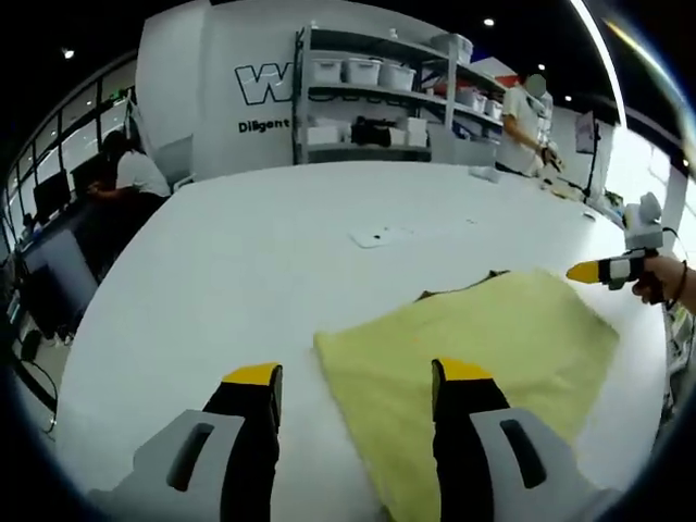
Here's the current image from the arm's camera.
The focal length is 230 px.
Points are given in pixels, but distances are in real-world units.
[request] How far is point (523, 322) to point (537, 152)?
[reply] 1.62 m.
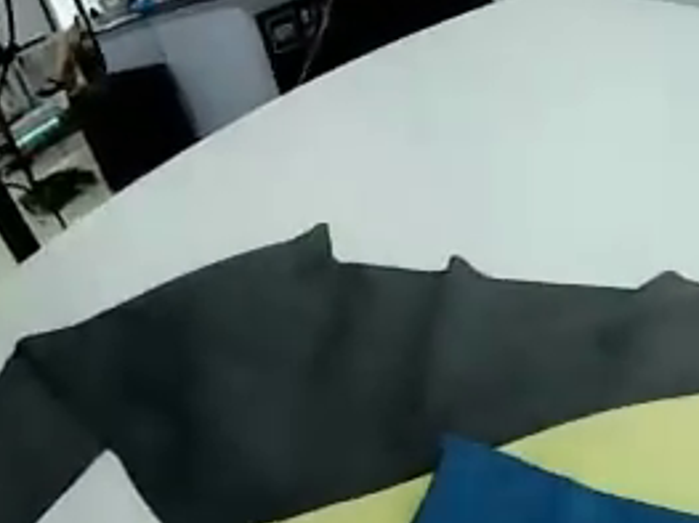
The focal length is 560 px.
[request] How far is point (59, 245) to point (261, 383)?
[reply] 0.24 m.
